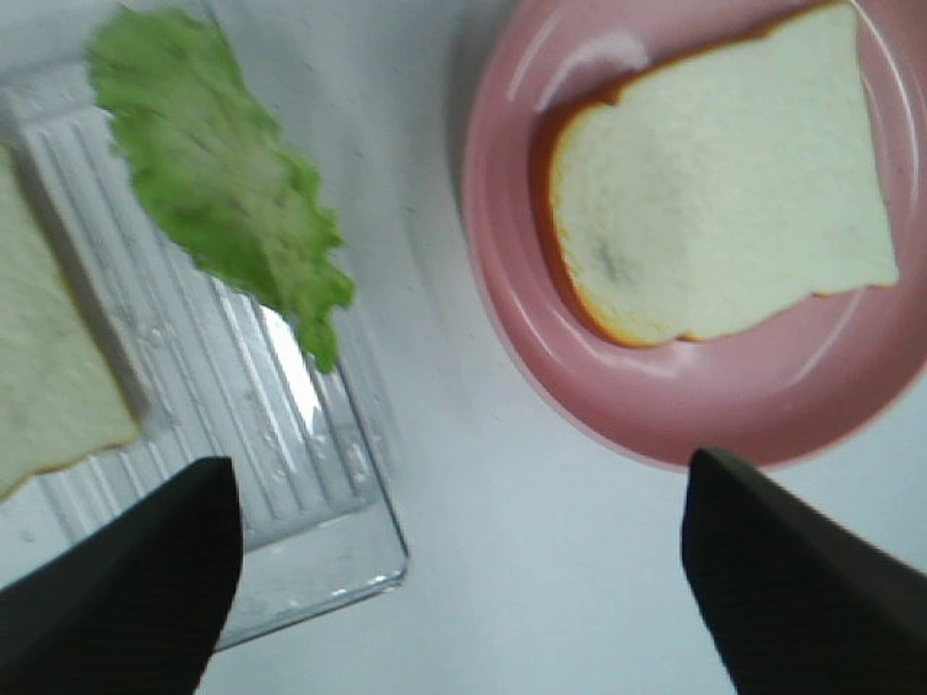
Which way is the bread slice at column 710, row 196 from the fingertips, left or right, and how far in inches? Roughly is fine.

4 inches right

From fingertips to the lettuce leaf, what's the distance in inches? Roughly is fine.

approx. 6 inches

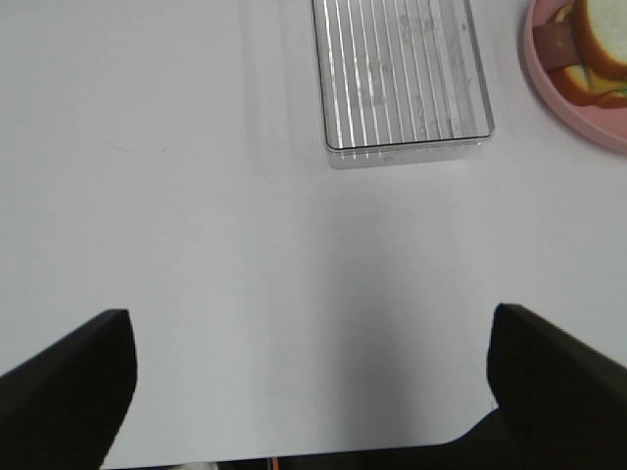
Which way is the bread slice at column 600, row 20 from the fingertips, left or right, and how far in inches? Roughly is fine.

9 inches right

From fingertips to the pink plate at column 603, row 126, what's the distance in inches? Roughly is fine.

approx. 16 inches

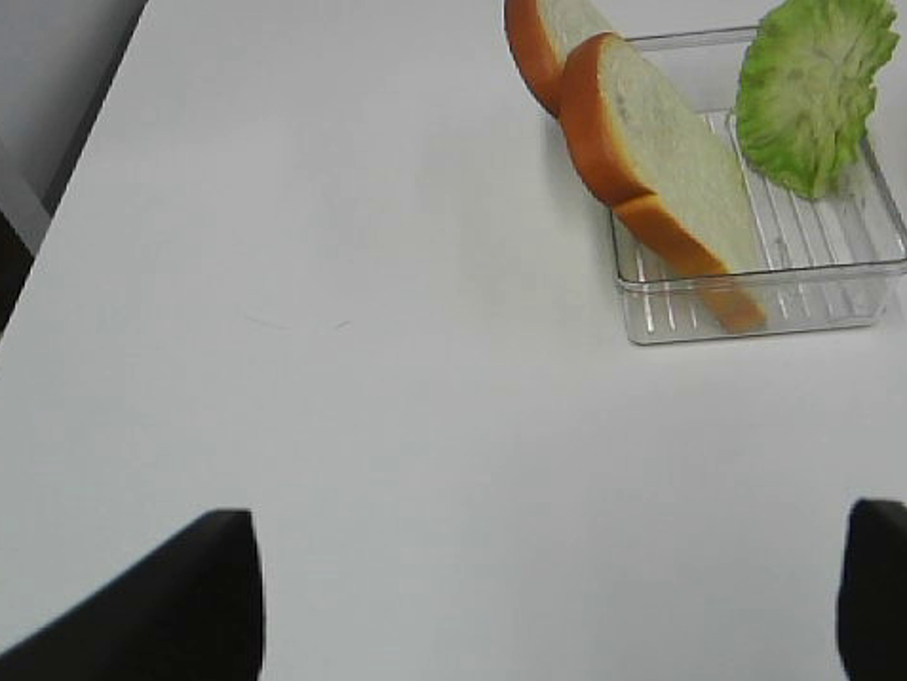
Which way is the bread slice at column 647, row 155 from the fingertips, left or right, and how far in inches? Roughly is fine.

2 inches right

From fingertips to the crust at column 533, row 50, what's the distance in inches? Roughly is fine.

approx. 13 inches

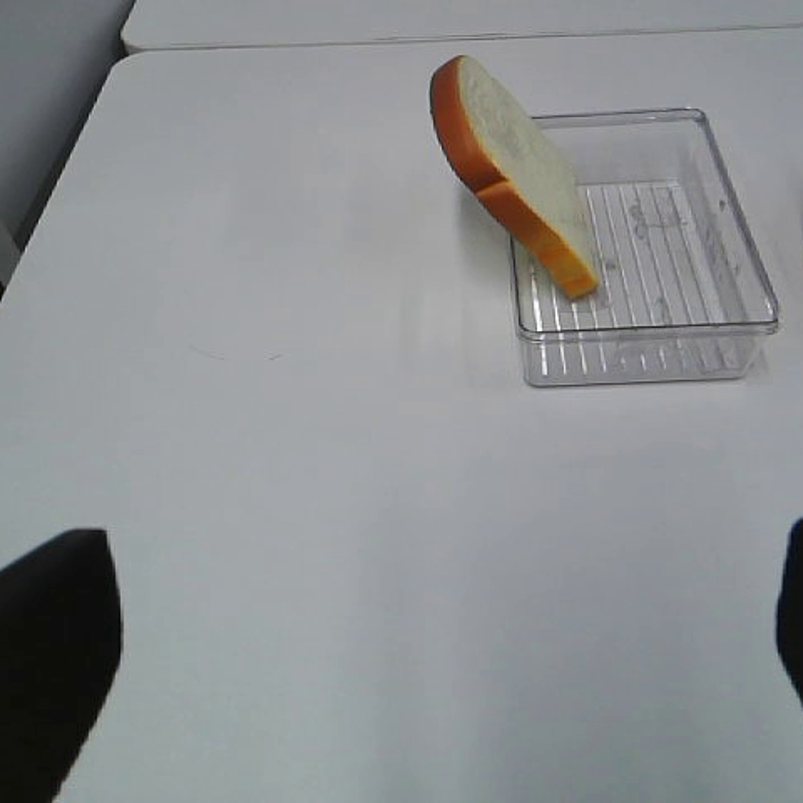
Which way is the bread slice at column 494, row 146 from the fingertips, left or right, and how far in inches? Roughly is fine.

1 inch right

